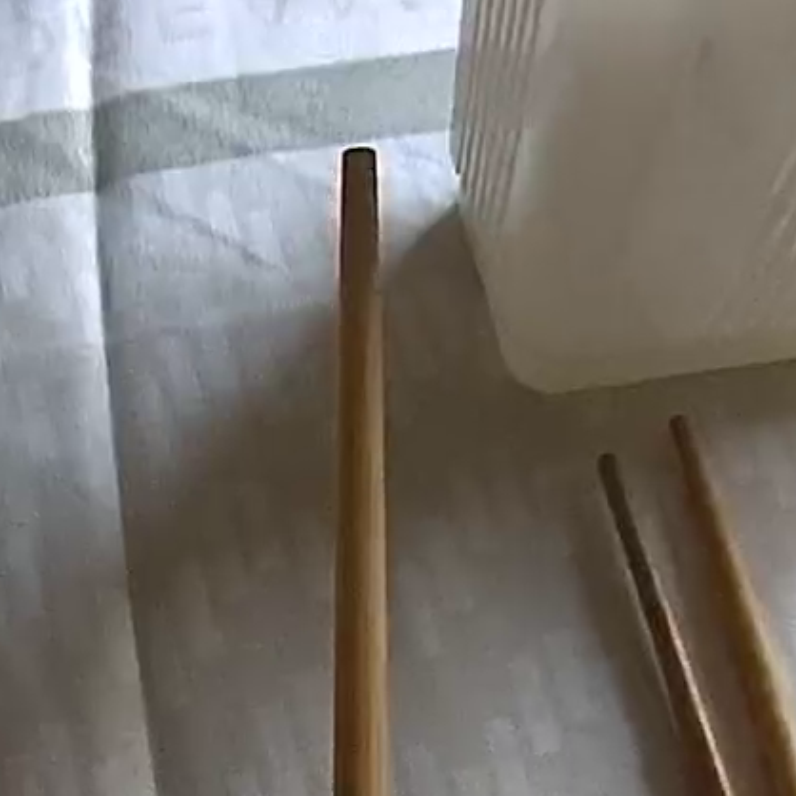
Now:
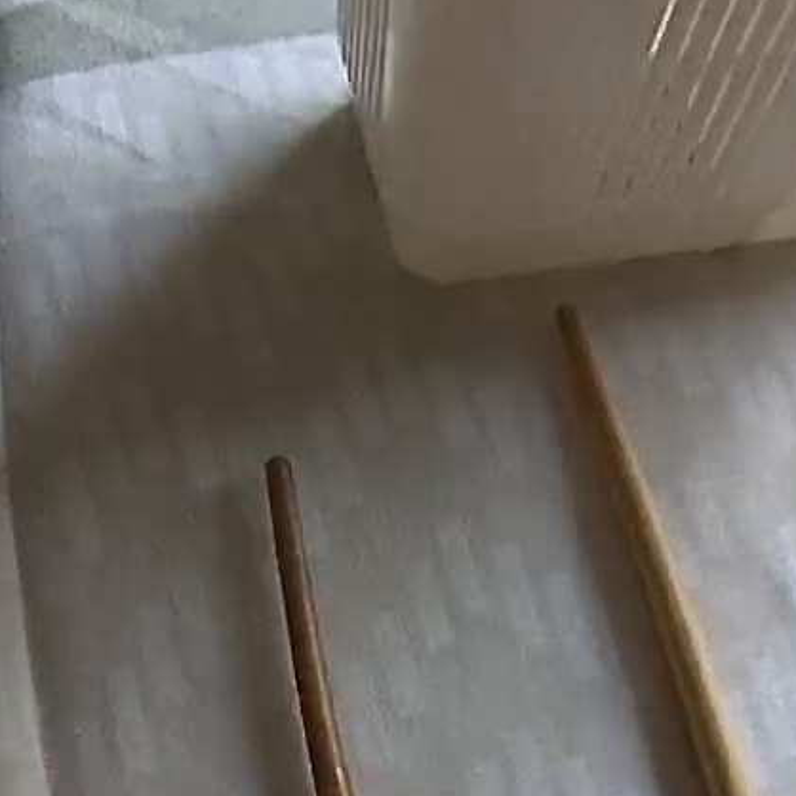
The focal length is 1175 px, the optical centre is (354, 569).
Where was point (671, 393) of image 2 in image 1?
[768, 503]
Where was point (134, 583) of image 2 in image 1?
[254, 687]
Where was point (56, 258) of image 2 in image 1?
[171, 359]
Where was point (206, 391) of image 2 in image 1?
[323, 498]
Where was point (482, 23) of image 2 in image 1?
[619, 168]
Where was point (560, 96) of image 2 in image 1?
[683, 231]
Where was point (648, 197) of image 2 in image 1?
[753, 316]
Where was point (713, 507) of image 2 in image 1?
out of view
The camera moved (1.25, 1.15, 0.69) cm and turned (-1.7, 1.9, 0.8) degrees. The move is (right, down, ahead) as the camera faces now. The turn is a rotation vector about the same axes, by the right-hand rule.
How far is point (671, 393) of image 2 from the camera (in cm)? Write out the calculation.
In image 1: (768, 503)
Lens distortion: too large to triangulate
Depth ≈ 19.5 cm
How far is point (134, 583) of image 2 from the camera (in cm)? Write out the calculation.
In image 1: (254, 687)
Lens distortion: small
With the camera's turn undone = (254, 687) rotated by (1.7, -1.9, -0.8) degrees = (216, 654)
Shift in x = 216 − 134 = 82 px
Pixels from centre = 216 − 354 = -138 px
Depth = (focal length × move right − pixels from centre × move ahead) ÷ shift = (1175 × 1.25 − (-138) × 0.69) ÷ 82 = (1468.75 − (-95.22)) ÷ 82 = 1563.97 ÷ 82 = 19.1 cm
